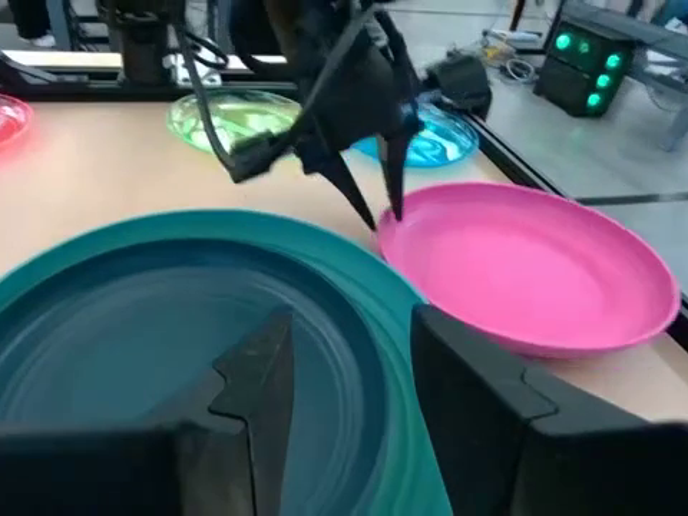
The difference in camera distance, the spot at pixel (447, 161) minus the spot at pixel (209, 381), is 43 cm.
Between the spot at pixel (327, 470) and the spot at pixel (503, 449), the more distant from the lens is the spot at pixel (327, 470).
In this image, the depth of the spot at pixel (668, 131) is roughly 308 cm.
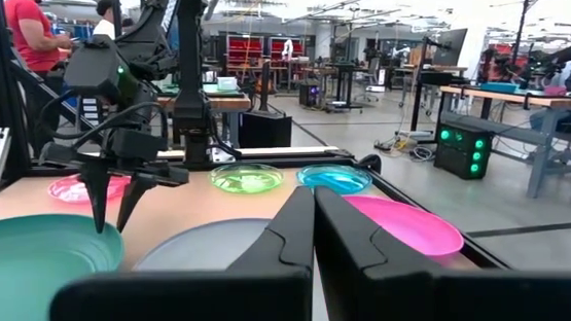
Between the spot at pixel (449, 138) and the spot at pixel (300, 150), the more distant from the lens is the spot at pixel (449, 138).
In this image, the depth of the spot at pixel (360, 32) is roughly 538 cm.
